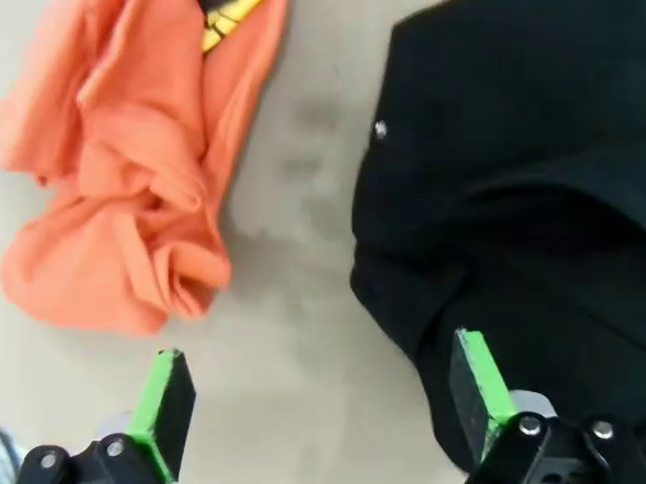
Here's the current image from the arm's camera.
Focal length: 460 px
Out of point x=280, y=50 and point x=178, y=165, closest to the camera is point x=178, y=165.
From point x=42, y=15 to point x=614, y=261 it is 0.408 m.
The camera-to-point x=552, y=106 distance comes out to 0.166 m.
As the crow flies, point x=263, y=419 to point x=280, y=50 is 0.262 m.
